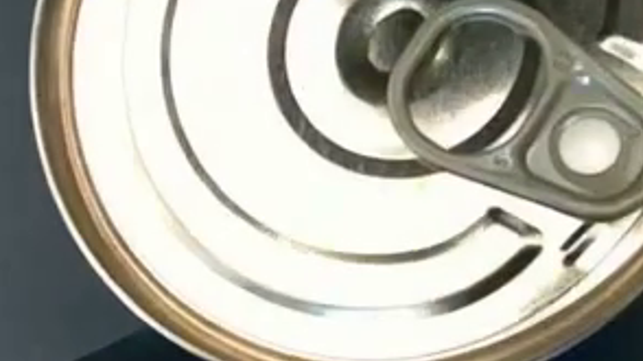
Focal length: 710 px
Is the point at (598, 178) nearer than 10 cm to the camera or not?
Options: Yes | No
Yes
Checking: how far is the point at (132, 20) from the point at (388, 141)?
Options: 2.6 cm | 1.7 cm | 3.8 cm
3.8 cm
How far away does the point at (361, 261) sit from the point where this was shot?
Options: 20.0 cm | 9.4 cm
9.4 cm
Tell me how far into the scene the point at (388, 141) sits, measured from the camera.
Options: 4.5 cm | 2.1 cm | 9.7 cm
9.7 cm
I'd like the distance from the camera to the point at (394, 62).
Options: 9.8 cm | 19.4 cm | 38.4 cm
9.8 cm
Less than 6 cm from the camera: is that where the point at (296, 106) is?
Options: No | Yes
No
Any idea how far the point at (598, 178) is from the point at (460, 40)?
2.7 cm
